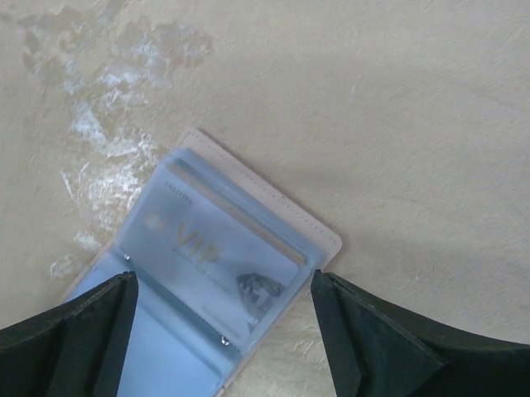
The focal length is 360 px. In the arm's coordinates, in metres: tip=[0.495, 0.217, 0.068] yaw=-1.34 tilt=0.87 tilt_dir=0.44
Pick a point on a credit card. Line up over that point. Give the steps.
Credit card: pixel (204, 252)
Spot straight below the gripper: (246, 279)
Gap right in the picture: about -0.023 m
Gap up in the picture: about 0.014 m
Picture right, in the arm's axes = (cos(yaw), sin(yaw)) = (cos(-1.34), sin(-1.34)) = (0.229, -0.973)
Picture up, in the arm's axes = (-sin(yaw), cos(yaw)) = (0.973, 0.229)
Move = gap right * picture right + gap up * picture up = -0.023 * (0.229, -0.973) + 0.014 * (0.973, 0.229) = (0.008, 0.026) m
Goal = tip + move = (0.495, 0.217) + (0.008, 0.026) = (0.503, 0.243) m
Distance to move = sqrt(0.008^2 + 0.026^2) = 0.027 m
Lined up already (within 0.02 m)? 0.027 >= 0.02, so no
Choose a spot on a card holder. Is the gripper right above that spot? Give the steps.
Card holder: pixel (303, 236)
Spot straight below the gripper: (246, 279)
Gap right in the picture: about 0.031 m
Gap up in the picture: about 0.023 m
Picture right, in the arm's axes = (cos(yaw), sin(yaw)) = (cos(-1.34), sin(-1.34)) = (0.229, -0.973)
Picture up, in the arm's axes = (-sin(yaw), cos(yaw)) = (0.973, 0.229)
Move = gap right * picture right + gap up * picture up = 0.031 * (0.229, -0.973) + 0.023 * (0.973, 0.229) = (0.029, -0.025) m
Goal = tip + move = (0.495, 0.217) + (0.029, -0.025) = (0.524, 0.192) m
Distance to move = sqrt(0.029^2 + (-0.025)^2) = 0.038 m
Lined up (within 0.02 m)? 0.038 >= 0.02, so no
